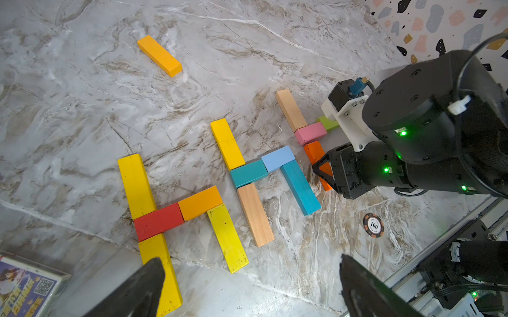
Tell me whether the jaws would still fall short of the yellow-and-red letter near (158, 221) once pushed 60mm along their axis.
Answer: yes
distance gripper fingertips→the teal-and-blue letter near (249, 173), in millimeters?
Answer: roughly 207mm
What lateral offset separates the yellow-and-red letter near (158, 221) from the gripper's fingertips, in millimeters?
Answer: left 130mm
